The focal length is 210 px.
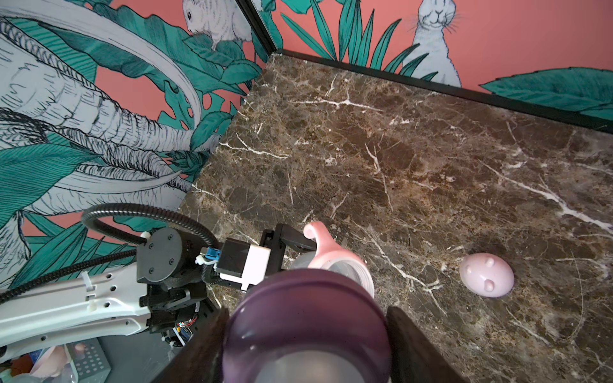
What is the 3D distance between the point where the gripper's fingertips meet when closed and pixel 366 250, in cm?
39.4

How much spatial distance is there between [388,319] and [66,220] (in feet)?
2.593

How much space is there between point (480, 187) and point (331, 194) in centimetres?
29.7

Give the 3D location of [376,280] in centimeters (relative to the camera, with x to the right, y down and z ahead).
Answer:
(14.9, 15.9, 43.9)

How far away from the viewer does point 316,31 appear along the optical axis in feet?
1.993

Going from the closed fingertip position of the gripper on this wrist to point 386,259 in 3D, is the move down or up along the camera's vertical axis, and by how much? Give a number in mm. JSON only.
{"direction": "down", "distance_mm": 70}

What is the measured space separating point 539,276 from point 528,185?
147 millimetres

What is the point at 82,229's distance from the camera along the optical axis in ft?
1.907

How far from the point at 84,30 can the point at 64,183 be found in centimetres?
32.5

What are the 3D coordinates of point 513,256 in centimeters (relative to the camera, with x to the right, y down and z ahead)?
(36.1, 9.5, 36.9)

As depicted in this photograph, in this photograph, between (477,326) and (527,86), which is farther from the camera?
(527,86)

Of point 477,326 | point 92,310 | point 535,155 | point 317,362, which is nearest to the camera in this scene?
point 317,362

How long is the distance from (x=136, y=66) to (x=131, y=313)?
543mm

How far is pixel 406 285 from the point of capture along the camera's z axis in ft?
1.368

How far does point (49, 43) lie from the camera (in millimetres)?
419

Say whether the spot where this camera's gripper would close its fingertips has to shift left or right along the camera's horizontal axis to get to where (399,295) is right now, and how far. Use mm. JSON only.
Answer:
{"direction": "right", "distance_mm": 186}

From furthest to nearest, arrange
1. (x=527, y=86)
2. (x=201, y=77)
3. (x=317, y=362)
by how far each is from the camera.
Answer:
(x=201, y=77) > (x=527, y=86) > (x=317, y=362)

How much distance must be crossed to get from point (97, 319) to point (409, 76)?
2.460 ft

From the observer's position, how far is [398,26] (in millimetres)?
467

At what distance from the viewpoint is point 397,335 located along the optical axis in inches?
3.20

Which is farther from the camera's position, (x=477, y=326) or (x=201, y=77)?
(x=201, y=77)

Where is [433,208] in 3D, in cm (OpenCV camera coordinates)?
(26.3, 2.1, 43.4)

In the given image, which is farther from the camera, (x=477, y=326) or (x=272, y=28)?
(x=272, y=28)

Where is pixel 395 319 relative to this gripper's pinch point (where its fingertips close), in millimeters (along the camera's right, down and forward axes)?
(36, -6, -11)

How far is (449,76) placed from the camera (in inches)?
19.53

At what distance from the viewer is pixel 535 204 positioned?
1.233ft

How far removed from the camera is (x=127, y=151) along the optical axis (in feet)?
1.926
